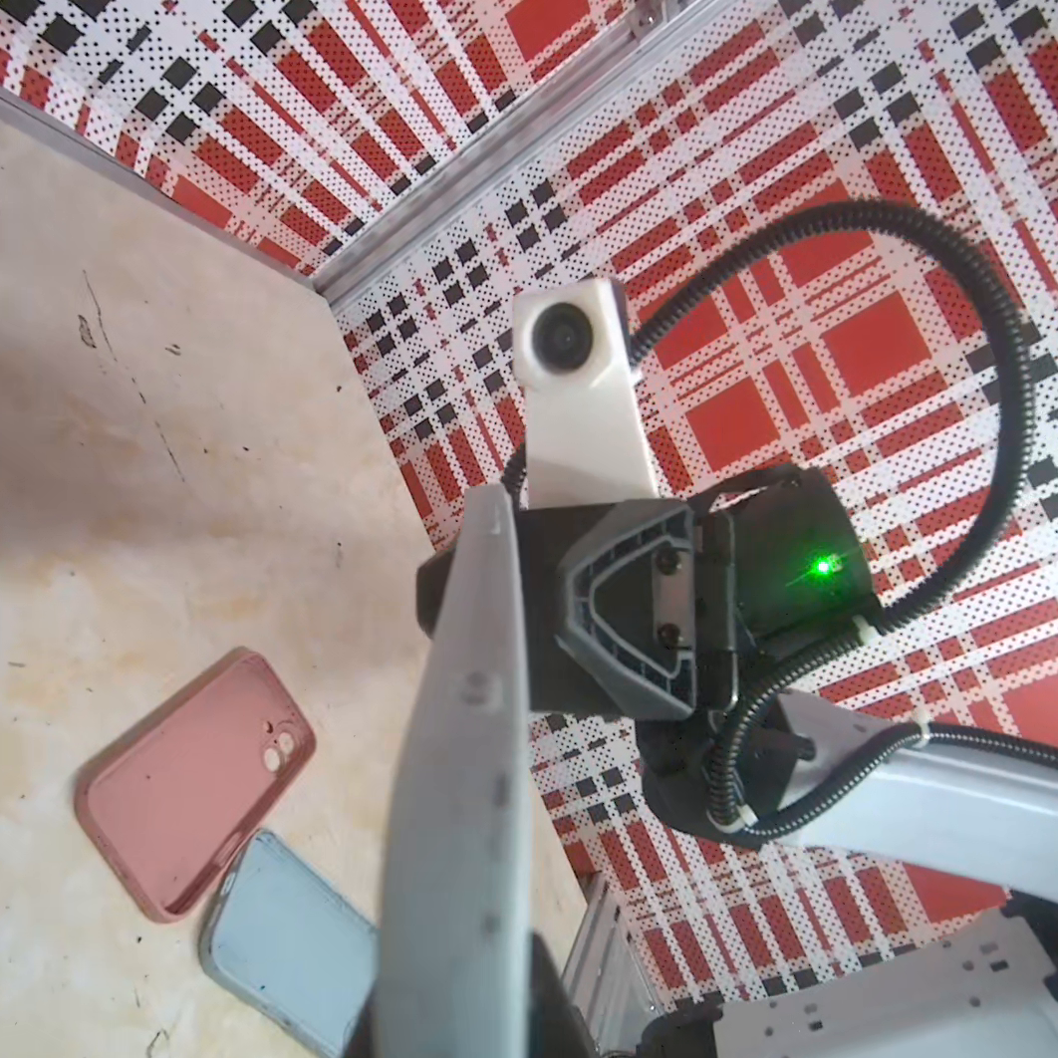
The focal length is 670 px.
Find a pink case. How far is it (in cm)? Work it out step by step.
Location: (179, 790)
Opposite edges: (147, 717), (248, 838)
Size in the image = √((248 − 147)² + (838 − 717)²) = 158 px
True size ≈ 8.1 cm
Depth = focal length × true size ÷ size in the image = 670 × 8.1 ÷ 158 = 34.3 cm
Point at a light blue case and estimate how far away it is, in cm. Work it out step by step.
Location: (285, 948)
Opposite edges: (254, 1006), (337, 892)
Size in the image = √((337 − 254)² + (1006 − 892)²) = 141 px
True size ≈ 7.6 cm
Depth = focal length × true size ÷ size in the image = 670 × 7.6 ÷ 141 = 36.1 cm
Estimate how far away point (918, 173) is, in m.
0.616
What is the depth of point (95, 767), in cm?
30.8
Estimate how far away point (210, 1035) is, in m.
0.305
